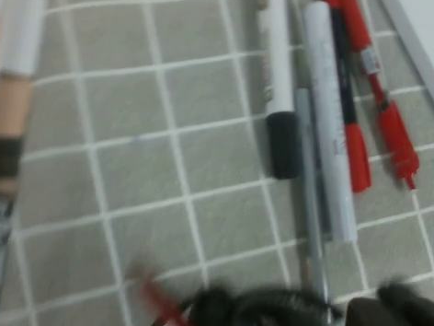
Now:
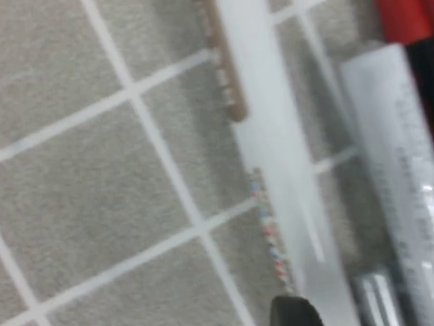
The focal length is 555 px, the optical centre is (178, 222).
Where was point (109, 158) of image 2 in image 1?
[203, 17]
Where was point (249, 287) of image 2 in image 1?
[249, 87]
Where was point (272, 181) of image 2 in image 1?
[271, 35]
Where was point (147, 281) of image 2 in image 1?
[207, 71]
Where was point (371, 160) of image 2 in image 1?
[309, 44]
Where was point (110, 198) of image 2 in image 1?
[200, 32]
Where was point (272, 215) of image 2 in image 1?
[268, 49]
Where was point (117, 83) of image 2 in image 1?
out of view
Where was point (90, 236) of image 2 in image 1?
[188, 45]
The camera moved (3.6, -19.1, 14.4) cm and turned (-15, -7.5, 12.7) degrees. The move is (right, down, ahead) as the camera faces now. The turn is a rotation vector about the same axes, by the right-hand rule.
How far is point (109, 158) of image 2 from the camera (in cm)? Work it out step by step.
Same point in image 1: (203, 17)
Lens distortion: small
With the camera's turn undone = (203, 17) rotated by (15, 7.5, -12.7) degrees = (214, -182)
Shift in y = -182 - 158 = -340 px
Pixels from centre = -182 - 222 = -404 px
Depth = (focal length * move down - pixels from centre * move ahead) / shift = (555 * (-19.1) - (-404) * 14.4) / (-340) = (-10600.5 - (-5817.6)) / (-340) = -4782.9 / (-340) = 14.1 cm
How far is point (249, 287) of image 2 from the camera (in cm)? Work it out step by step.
Same point in image 1: (249, 87)
Lens distortion: small
With the camera's turn undone = (249, 87) rotated by (15, 7.5, -12.7) degrees = (283, -110)
Shift in y = -110 - 287 = -397 px
Pixels from centre = -110 - 222 = -332 px
Depth = (focal length * move down - pixels from centre * move ahead) / shift = (555 * (-19.1) - (-332) * 14.4) / (-397) = (-10600.5 - (-4780.8)) / (-397) = -5819.7 / (-397) = 14.7 cm
